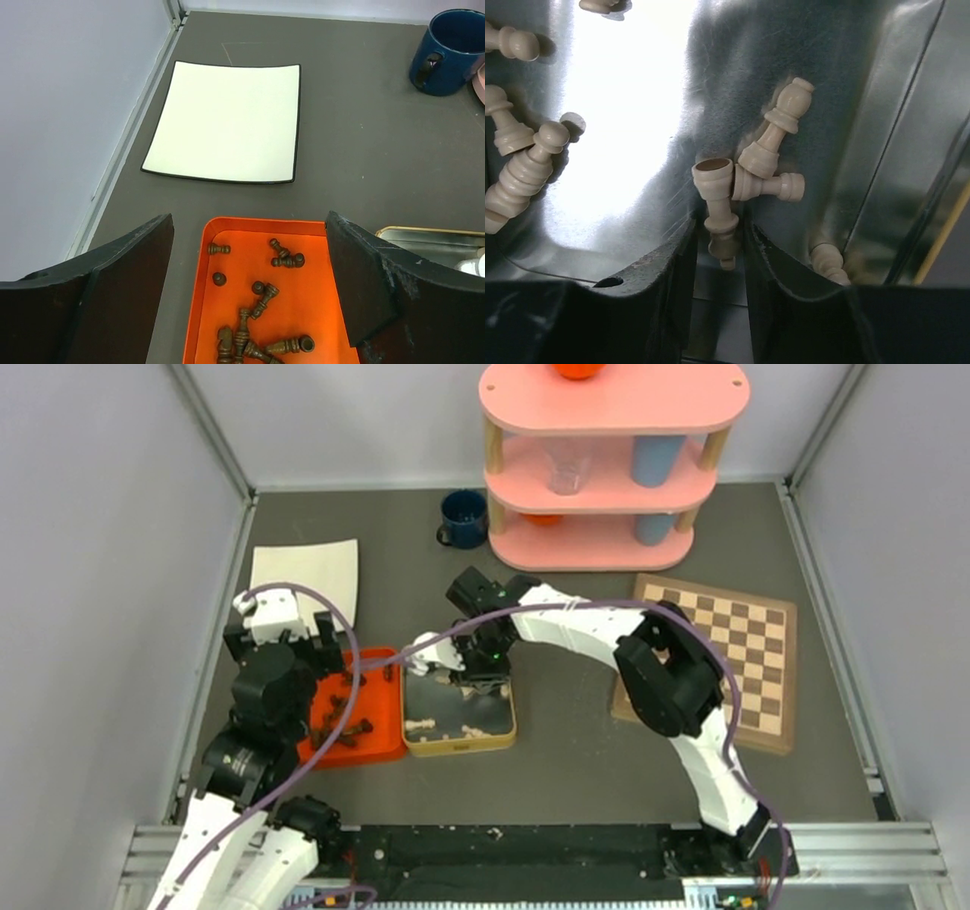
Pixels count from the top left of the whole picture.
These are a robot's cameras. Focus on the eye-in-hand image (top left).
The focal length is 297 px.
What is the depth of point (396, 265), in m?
0.080
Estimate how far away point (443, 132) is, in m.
0.424
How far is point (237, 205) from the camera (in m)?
0.403
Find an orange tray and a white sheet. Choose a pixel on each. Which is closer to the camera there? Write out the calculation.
Orange tray: at (228, 226), depth ≈ 36.7 cm
White sheet: at (228, 122), depth ≈ 44.9 cm
Depths: 36.7 < 44.9
Answer: orange tray
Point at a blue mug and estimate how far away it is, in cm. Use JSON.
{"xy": [448, 48], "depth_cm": 38.3}
